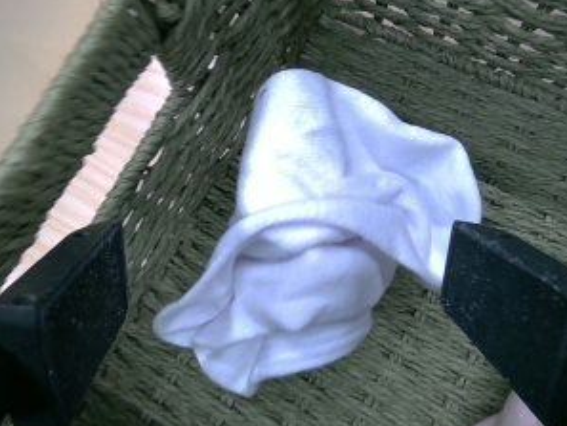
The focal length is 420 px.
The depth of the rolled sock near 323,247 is 12.4cm.
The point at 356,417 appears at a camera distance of 17.4cm.
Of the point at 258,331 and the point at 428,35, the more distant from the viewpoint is the point at 428,35.
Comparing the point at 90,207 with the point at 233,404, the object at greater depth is the point at 90,207.
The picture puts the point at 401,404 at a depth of 17.3cm.
